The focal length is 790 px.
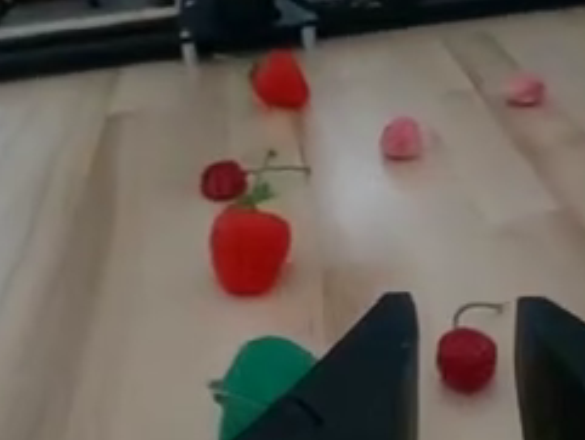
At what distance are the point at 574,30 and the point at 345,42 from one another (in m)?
0.208

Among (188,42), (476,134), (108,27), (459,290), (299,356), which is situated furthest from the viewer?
(108,27)

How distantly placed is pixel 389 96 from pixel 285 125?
0.288ft

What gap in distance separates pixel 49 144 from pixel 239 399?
14.73 inches

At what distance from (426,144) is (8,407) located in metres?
0.293

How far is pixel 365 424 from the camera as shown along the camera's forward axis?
69 millimetres

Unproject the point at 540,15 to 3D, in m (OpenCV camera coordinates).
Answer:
(0.238, -0.196, 0.726)

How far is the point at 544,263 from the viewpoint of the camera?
37.2 cm

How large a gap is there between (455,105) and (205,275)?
24.7 cm

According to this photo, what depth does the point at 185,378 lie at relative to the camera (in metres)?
0.341

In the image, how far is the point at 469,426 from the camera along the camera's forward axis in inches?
11.44

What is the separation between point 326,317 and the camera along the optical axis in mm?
363

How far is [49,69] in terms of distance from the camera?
74.2 centimetres

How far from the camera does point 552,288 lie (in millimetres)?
355

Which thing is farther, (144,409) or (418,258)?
(418,258)

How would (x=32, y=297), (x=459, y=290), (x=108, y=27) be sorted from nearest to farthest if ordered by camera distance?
(x=459, y=290) → (x=32, y=297) → (x=108, y=27)

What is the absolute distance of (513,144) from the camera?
49.3cm

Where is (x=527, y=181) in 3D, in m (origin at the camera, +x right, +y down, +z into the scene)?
(0.139, -0.023, 0.448)

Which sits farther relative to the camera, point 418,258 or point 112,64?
point 112,64

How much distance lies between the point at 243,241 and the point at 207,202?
96mm

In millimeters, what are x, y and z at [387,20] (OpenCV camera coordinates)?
(92, -191, 744)

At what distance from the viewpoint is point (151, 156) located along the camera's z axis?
546 millimetres

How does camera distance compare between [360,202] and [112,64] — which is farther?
[112,64]
